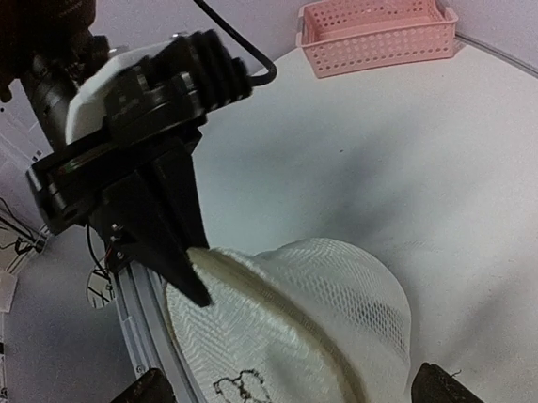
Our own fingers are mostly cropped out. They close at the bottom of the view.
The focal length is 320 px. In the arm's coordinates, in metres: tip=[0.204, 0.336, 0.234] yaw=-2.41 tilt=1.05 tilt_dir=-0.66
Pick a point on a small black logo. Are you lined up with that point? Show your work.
Small black logo: at (241, 390)
Where the gripper would land if lowered straight down: (322, 392)
Offset right in the picture ≈ -0.053 m
Offset up in the picture ≈ 0.004 m
Picture right, in the arm's axes = (cos(yaw), sin(yaw)) = (cos(-2.41), sin(-2.41)) = (-0.744, -0.668)
Picture up, in the arm's axes = (-sin(yaw), cos(yaw)) = (0.668, -0.744)
Move = offset right × picture right + offset up × picture up = -0.053 × (-0.744, -0.668) + 0.004 × (0.668, -0.744) = (0.042, 0.032) m
Target = tip + move = (0.204, 0.336) + (0.042, 0.032) = (0.246, 0.368) m
Length of the move = √(0.042² + 0.032²) = 0.053 m
Lined up (within 0.02 m)? 0.053 ≥ 0.02, so no
